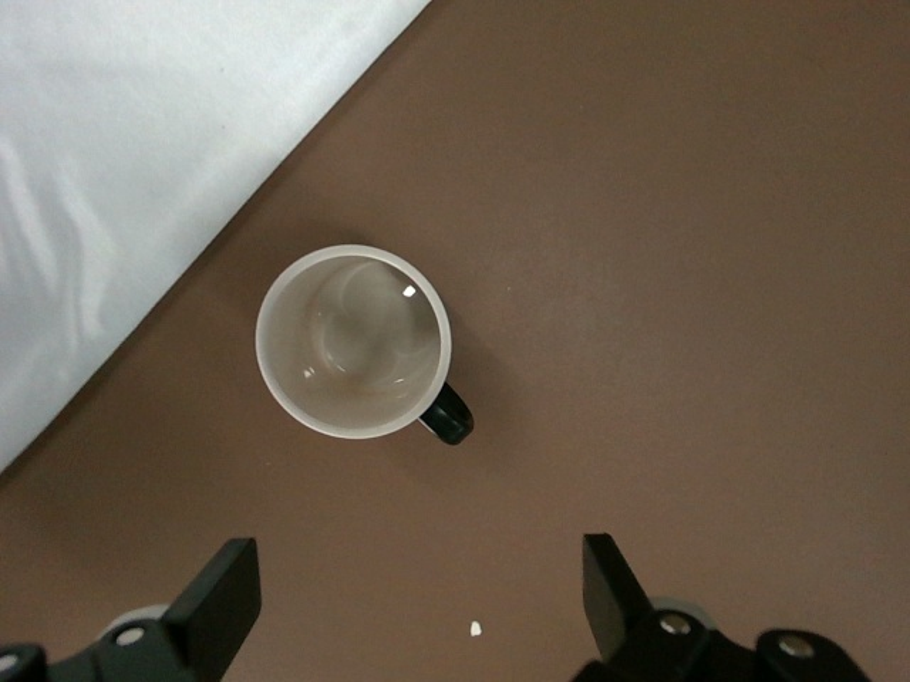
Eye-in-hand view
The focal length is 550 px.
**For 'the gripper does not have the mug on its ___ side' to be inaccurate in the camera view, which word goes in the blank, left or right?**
left

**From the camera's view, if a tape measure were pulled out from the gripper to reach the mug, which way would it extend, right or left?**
left

